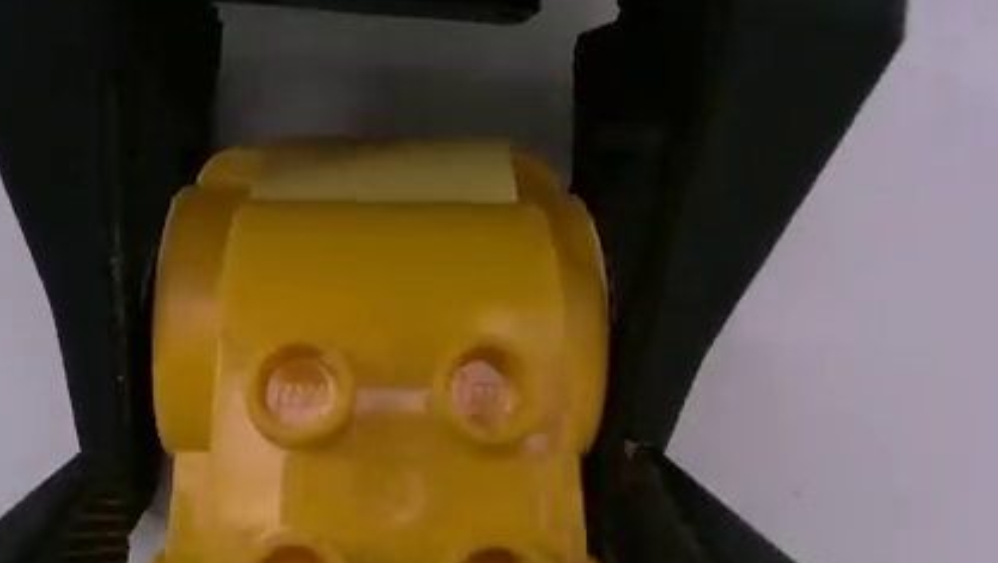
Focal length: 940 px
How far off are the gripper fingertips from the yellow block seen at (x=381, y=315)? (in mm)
The yellow block seen at (x=381, y=315) is 20 mm away.
